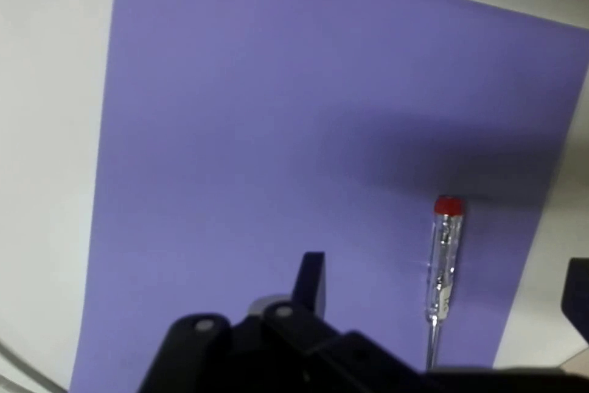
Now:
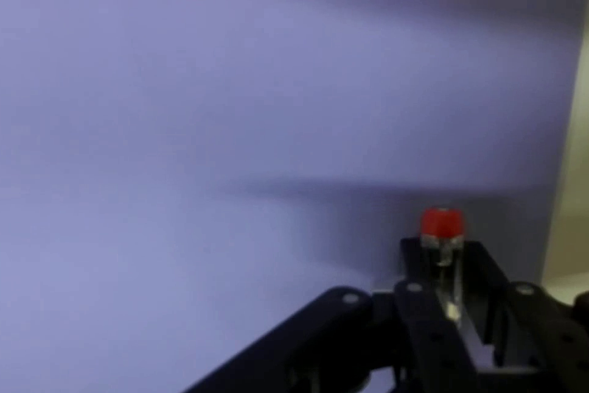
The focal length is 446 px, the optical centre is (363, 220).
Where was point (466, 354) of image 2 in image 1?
on the gripper
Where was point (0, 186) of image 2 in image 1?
[181, 145]
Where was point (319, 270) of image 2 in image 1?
[378, 232]
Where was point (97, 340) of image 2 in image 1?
[222, 256]
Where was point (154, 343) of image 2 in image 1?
[259, 264]
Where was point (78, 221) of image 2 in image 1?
[226, 175]
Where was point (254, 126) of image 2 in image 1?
[352, 130]
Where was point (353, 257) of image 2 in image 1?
[402, 226]
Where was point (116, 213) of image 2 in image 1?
[252, 173]
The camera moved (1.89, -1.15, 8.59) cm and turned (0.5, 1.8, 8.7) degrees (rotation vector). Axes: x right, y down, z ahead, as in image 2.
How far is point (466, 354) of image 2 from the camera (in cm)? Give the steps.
In image 1: it moves with the camera, so can't triangulate
Estimated depth ≈ 9.3 cm
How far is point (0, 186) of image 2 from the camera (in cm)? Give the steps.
In image 1: (181, 145)
Lens distortion: small
Corrected for the turn = (181, 145) rotated by (-0.5, -1.8, -8.7) degrees = (156, 178)
Disparity in x = 156 - 0 = 156 px
Pixels from centre = 156 - 363 = -207 px
Depth = (focal length × move right - pixels from centre × move ahead) / disparity = (446 × 1.89 - (-207) × 8.59) / 156 = (842.94 - (-1778.13)) / 156 = 2621.07 / 156 = 16.8 cm
